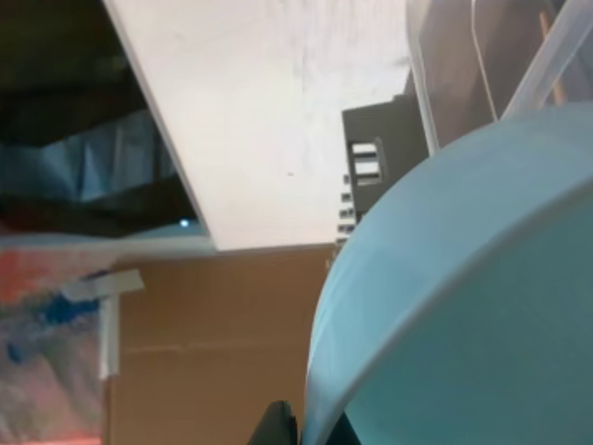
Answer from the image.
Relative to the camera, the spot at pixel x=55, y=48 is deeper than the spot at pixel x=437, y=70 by 490 millimetres.
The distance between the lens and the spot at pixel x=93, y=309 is 1221 millimetres.
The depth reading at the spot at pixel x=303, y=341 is 1197 millimetres.
